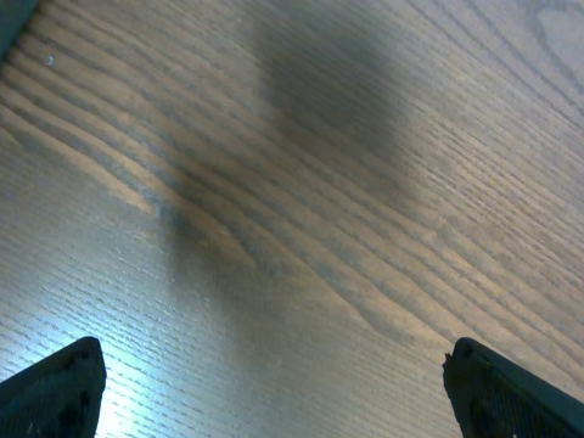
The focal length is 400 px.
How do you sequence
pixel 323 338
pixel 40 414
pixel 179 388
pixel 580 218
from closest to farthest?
pixel 40 414, pixel 179 388, pixel 323 338, pixel 580 218

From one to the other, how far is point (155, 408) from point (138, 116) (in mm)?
151

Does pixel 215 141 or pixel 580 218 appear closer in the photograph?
pixel 215 141

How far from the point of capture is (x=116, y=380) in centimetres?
19.2

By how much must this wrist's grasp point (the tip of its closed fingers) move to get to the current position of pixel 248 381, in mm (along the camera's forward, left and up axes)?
(114, 18, -53)

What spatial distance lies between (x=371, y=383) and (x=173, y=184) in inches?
6.21

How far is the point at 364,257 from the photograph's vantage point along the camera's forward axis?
233mm

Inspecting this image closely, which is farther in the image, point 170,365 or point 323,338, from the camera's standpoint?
point 323,338

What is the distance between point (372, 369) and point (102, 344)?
147 millimetres

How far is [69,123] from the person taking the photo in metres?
0.20

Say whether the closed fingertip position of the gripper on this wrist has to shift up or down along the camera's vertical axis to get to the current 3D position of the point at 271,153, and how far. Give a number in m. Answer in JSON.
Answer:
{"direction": "up", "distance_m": 0.071}

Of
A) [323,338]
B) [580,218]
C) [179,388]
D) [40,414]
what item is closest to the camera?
[40,414]

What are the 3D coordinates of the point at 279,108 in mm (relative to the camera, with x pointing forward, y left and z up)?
(229, 8, 64)

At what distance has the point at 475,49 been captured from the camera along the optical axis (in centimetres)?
26.9

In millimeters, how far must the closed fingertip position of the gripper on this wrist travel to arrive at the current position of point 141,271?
128

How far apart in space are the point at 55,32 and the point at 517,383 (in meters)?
0.24

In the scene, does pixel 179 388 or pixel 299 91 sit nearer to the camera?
pixel 179 388

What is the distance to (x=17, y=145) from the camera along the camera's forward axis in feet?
0.62

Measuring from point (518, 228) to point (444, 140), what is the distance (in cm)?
7.7

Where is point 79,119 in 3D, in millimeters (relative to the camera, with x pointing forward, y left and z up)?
(199, 110, 51)

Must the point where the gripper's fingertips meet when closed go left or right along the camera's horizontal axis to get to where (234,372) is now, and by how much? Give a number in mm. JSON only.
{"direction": "left", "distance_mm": 26}

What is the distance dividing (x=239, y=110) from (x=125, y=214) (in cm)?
8.4

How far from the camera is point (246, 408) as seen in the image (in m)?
0.21

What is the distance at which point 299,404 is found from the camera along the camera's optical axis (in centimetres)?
21.5

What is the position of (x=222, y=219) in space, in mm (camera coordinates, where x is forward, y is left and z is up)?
(214, 38, 0)

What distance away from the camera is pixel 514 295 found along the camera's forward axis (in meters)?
0.26

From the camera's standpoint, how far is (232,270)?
0.697ft
